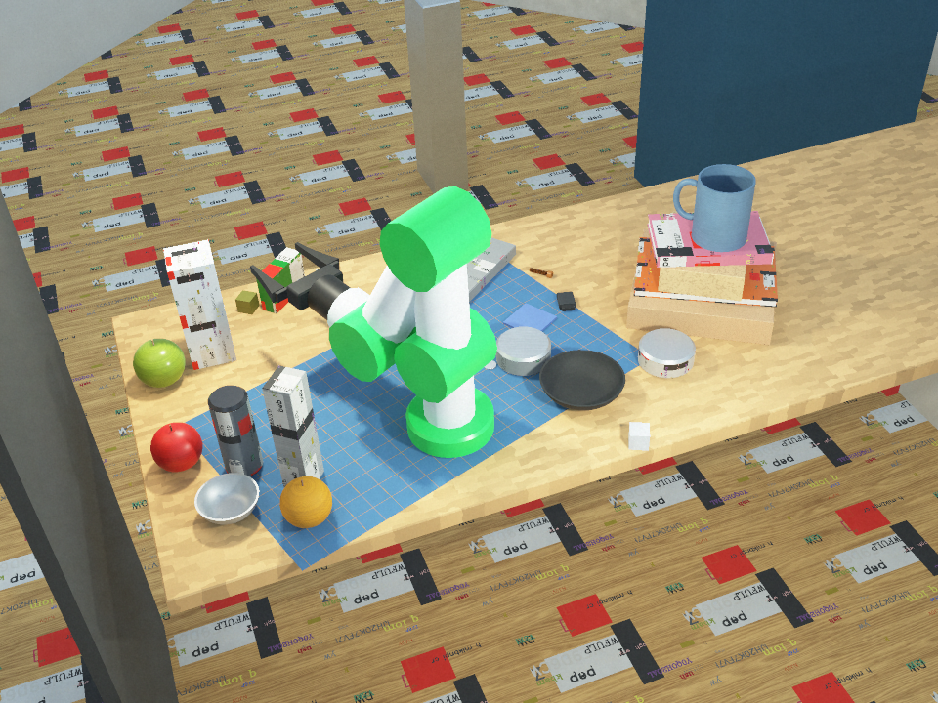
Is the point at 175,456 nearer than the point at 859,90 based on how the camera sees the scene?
Yes

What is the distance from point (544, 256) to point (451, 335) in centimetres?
52.1

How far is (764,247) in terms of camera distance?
164.3 cm

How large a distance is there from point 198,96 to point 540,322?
9.641 feet

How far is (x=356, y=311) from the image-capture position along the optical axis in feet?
4.771

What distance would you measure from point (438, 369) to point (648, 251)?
53.9cm

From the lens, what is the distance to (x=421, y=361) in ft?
4.587

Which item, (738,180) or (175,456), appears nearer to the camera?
(175,456)

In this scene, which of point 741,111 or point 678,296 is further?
point 741,111

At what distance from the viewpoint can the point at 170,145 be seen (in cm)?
391.3

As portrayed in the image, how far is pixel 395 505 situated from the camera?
142.7cm

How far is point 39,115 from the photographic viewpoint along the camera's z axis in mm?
4139

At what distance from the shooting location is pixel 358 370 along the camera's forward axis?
147.3 centimetres

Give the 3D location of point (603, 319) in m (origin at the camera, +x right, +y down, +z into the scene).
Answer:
(0.217, -0.051, 1.715)

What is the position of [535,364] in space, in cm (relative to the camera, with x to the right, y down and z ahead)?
(10.1, 2.0, 160.2)

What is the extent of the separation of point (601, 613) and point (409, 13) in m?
1.960

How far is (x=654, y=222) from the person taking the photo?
5.605 ft

